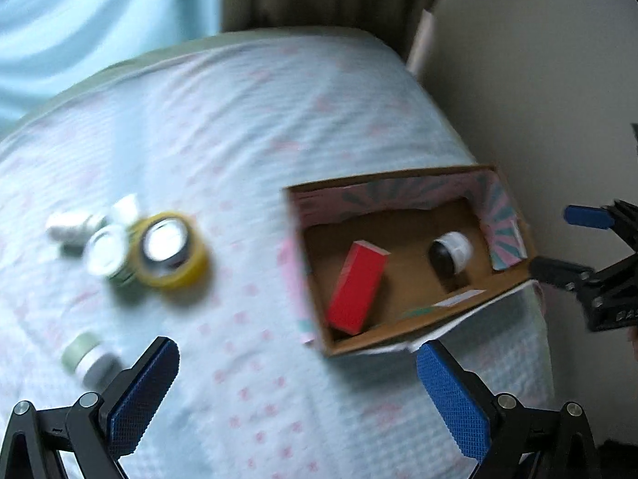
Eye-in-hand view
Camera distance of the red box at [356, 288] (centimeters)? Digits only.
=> 31.6
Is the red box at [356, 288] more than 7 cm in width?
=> No
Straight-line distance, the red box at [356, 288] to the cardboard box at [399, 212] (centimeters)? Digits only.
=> 15.1
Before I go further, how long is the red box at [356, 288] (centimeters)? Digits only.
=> 10.7
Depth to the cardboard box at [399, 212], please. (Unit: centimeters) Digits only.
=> 39.0
